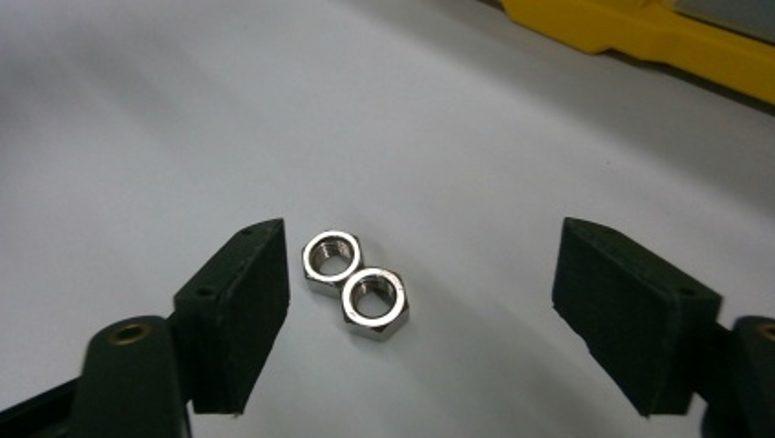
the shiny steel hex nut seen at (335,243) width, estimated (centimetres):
2.0
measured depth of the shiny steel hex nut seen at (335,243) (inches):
5.6
